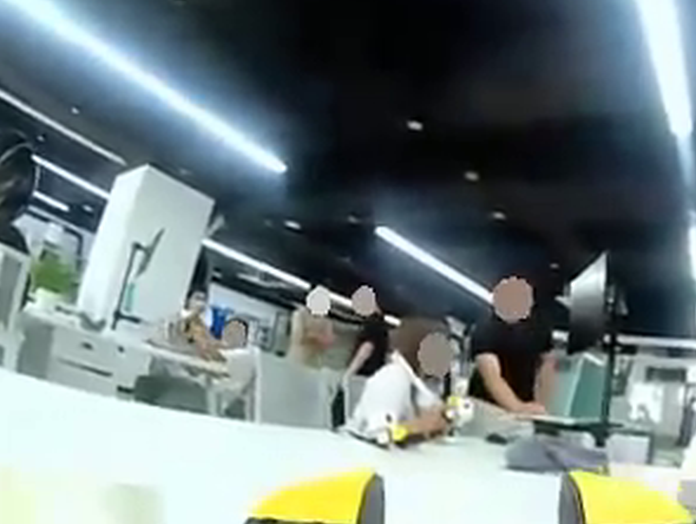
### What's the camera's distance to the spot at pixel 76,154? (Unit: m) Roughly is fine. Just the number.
5.58

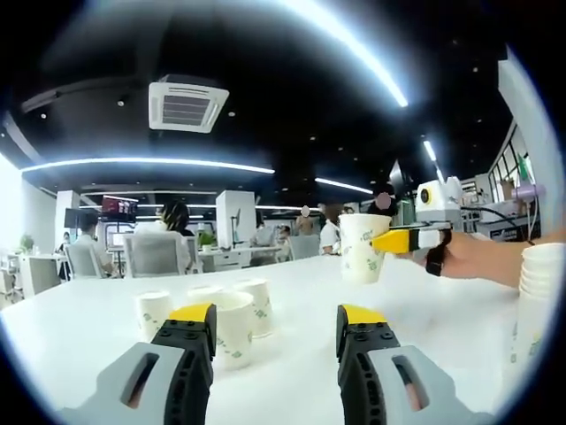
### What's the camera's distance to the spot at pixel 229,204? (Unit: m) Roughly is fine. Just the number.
5.61

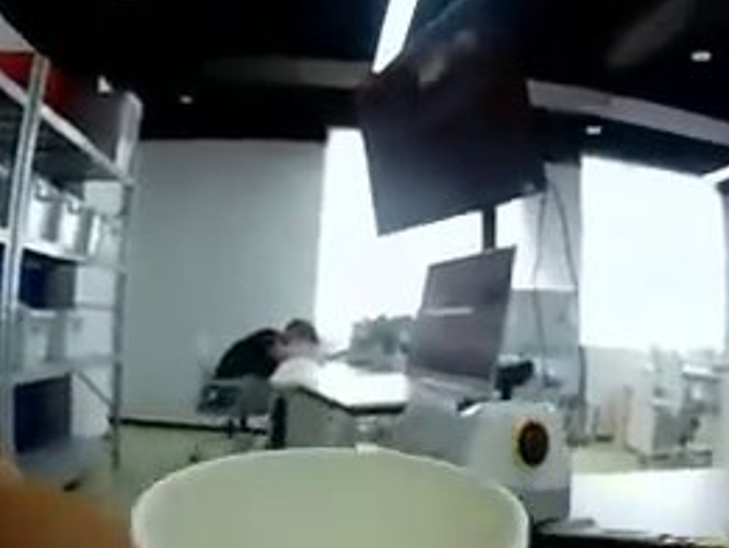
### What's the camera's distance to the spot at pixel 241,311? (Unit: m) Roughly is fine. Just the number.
4.83

